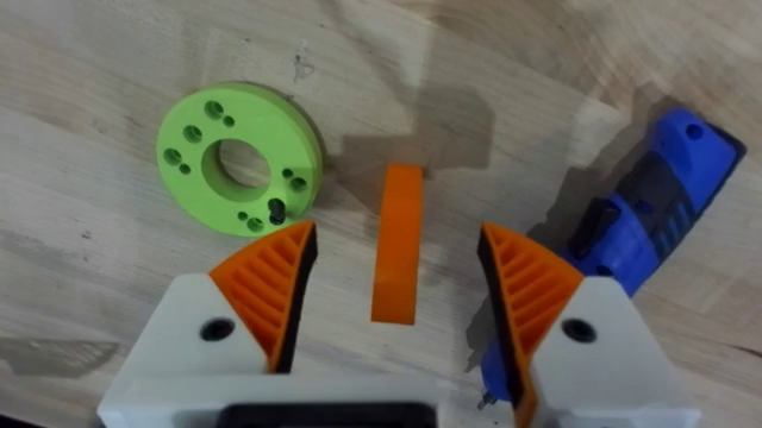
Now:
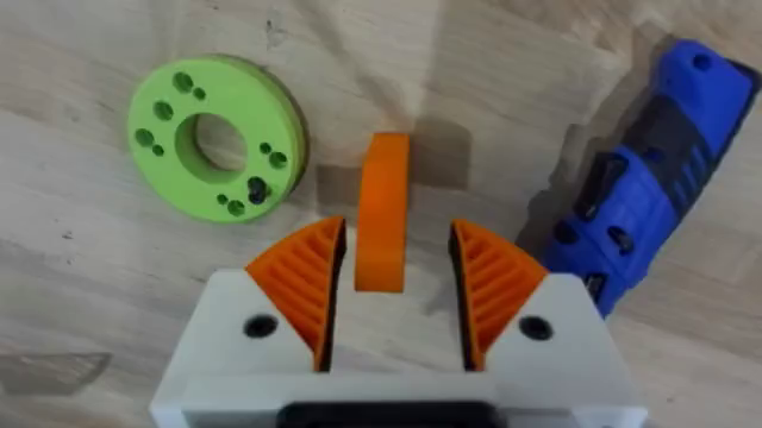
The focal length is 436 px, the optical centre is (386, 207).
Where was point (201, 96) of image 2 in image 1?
[230, 124]
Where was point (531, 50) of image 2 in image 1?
[541, 100]
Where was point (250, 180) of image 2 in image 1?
[271, 201]
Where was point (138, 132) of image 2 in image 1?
[167, 151]
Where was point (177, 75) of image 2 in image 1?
[209, 103]
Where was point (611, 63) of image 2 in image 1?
[612, 117]
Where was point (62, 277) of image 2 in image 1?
[78, 272]
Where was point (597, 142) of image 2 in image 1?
[593, 185]
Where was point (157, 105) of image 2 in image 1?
[187, 128]
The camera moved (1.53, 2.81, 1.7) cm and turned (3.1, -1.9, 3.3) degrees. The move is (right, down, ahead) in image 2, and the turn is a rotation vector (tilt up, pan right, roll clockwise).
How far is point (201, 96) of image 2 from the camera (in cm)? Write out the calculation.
In image 1: (230, 124)
Lens distortion: small
Without the rotation = (230, 124) rotated by (-3.1, 1.9, -3.3) degrees = (244, 157)
Shift in y = 157 − 96 = 61 px
Pixels from centre = 157 − 207 = -50 px
Depth = (focal length × move down − pixels from centre × move ahead) / shift = (436 × 2.81 − (-50) × 1.7) / 61 = (1225.16 − (-85)) / 61 = 1310.16 / 61 = 21.5 cm
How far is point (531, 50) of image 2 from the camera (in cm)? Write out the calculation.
In image 1: (541, 100)
Lens distortion: small
Without the rotation = (541, 100) rotated by (-3.1, 1.9, -3.3) degrees = (550, 114)
Shift in y = 114 − 50 = 64 px
Pixels from centre = 114 − 207 = -93 px
Depth = (focal length × move down − pixels from centre × move ahead) / shift = (436 × 2.81 − (-93) × 1.7) / 64 = (1225.16 − (-158.1)) / 64 = 1383.26 / 64 = 21.6 cm
